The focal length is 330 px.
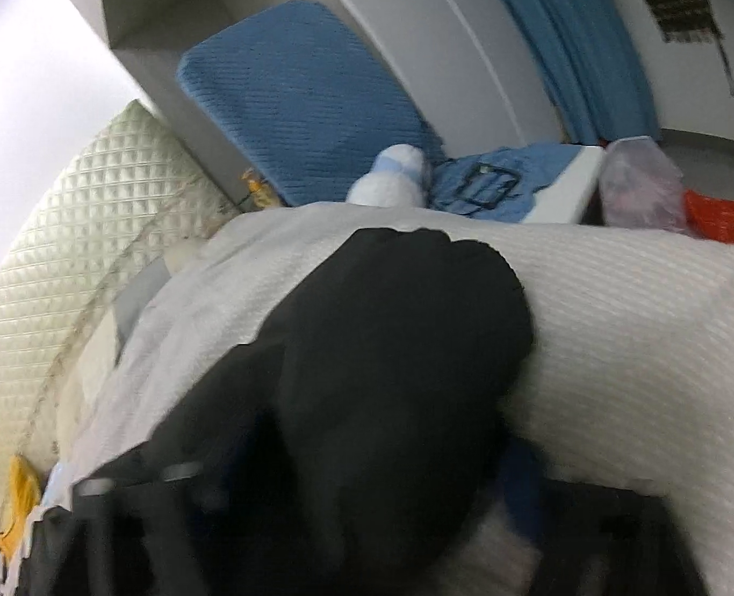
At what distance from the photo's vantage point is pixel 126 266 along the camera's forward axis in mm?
713

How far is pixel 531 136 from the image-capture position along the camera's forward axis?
34.64 inches

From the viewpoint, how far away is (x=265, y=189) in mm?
803

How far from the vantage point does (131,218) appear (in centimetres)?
69.7

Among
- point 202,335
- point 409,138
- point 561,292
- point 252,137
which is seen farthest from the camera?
point 409,138

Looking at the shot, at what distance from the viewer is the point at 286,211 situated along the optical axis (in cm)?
46.2

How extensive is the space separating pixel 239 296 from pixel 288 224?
130mm

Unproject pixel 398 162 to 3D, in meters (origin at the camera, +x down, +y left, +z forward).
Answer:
(-0.231, -0.052, 0.527)

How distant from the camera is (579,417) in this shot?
0.303 ft

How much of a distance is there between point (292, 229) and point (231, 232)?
191 mm

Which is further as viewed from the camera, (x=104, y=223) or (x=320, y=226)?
(x=104, y=223)

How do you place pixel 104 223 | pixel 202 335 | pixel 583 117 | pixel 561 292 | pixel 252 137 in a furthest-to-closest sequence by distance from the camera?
pixel 583 117 → pixel 104 223 → pixel 252 137 → pixel 202 335 → pixel 561 292

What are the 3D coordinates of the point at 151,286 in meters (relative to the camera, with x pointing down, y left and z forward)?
(-0.030, 0.433, 0.561)

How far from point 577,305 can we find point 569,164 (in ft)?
1.322

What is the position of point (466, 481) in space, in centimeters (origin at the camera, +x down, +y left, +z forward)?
(5.0, -2.7, 7.7)

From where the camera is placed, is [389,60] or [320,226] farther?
[389,60]

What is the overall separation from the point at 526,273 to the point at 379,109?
0.538 metres

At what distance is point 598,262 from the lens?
13.1cm

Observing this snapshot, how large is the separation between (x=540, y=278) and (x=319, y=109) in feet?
1.692

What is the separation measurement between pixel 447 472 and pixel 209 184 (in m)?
0.929

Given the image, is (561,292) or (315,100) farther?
(315,100)

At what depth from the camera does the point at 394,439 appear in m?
0.075

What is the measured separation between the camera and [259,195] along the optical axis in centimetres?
80.3
